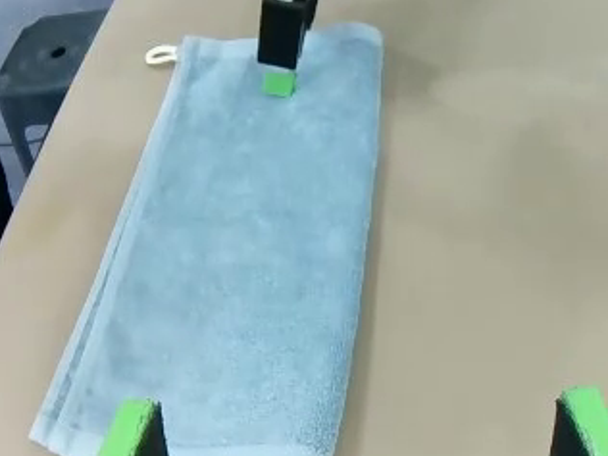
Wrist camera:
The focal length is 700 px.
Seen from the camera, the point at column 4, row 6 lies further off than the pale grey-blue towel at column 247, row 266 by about 76 in.
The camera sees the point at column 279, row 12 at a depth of 17 in.
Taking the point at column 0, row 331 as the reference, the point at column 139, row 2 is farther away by 8 in.
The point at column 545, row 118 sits 19 in from the camera.
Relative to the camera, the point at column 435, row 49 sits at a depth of 21 in.
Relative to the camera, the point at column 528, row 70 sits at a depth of 20 in.
